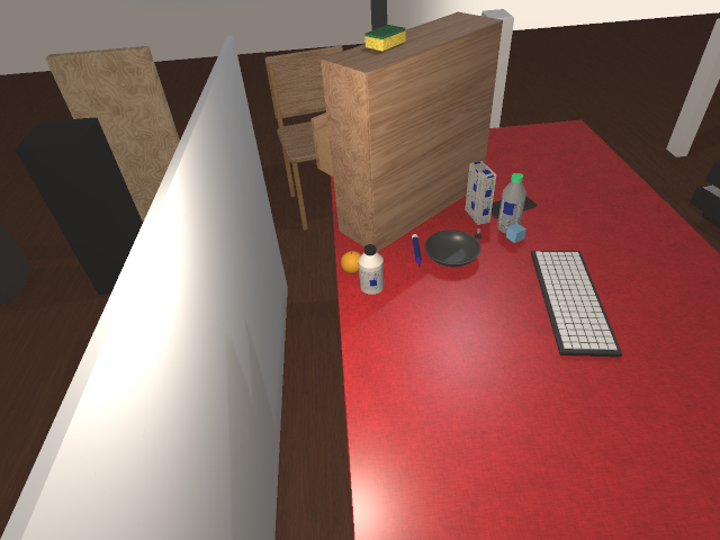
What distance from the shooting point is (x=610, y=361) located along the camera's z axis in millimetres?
1054

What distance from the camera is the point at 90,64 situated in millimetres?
2048

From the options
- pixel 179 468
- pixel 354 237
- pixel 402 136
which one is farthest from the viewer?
pixel 354 237

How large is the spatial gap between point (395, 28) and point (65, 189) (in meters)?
1.635

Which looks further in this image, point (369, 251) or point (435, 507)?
point (369, 251)

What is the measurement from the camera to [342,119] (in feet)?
3.916

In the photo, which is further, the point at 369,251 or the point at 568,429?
the point at 369,251

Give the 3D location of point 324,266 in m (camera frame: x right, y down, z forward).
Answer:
(-0.187, -0.021, 2.543)

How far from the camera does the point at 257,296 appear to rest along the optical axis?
1.631 meters

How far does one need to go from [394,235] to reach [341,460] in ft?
2.824

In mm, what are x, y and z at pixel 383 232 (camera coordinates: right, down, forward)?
(65, -107, 1364)

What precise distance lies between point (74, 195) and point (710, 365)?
231.5 cm

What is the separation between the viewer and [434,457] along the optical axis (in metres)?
0.913

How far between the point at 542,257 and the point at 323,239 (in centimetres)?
158.8

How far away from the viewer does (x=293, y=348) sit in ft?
6.995

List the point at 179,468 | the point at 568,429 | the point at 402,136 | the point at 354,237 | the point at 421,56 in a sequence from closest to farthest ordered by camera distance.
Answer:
the point at 179,468 < the point at 568,429 < the point at 421,56 < the point at 402,136 < the point at 354,237

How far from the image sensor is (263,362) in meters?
1.637

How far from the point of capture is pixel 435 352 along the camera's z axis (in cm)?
110.1

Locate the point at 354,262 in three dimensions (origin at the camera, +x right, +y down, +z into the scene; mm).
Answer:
(-14, -20, 1284)

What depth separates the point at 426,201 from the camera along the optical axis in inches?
56.93

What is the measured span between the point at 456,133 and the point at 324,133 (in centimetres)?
38.2

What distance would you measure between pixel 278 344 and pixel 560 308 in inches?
46.33

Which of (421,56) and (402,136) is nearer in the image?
(421,56)
